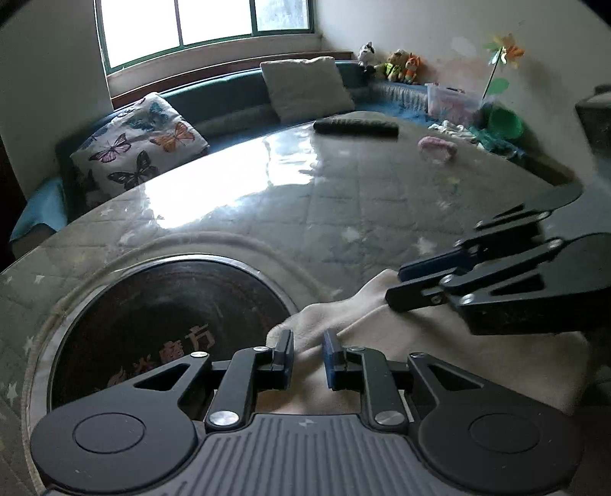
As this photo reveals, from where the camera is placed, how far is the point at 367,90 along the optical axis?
1914 millimetres

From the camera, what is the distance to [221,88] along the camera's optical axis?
4.677ft

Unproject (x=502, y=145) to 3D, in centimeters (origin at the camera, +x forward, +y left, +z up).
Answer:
(114.3, -103.6, 65.6)

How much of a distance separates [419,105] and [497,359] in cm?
203.0

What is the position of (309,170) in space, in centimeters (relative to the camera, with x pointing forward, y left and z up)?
(36.8, -0.3, 13.2)

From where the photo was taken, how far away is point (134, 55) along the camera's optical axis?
1.477m

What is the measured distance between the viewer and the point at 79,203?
106.3 centimetres

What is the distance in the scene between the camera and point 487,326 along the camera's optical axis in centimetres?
11.1

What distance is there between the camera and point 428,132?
0.489 meters

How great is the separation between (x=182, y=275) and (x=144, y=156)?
118.9cm

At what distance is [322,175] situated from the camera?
35.4 centimetres

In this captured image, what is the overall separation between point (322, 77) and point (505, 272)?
6.563ft

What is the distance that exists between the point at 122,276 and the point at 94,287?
36 millimetres

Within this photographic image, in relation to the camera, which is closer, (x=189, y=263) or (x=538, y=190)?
(x=189, y=263)

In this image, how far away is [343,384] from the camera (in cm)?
10.3

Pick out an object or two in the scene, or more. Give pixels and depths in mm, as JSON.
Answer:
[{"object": "round dark hotplate", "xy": [164, 328], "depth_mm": 201}, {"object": "cream-coloured garment", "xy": [439, 343], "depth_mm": 166}, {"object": "black remote control", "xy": [355, 126], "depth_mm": 479}]

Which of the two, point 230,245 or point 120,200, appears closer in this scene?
point 230,245
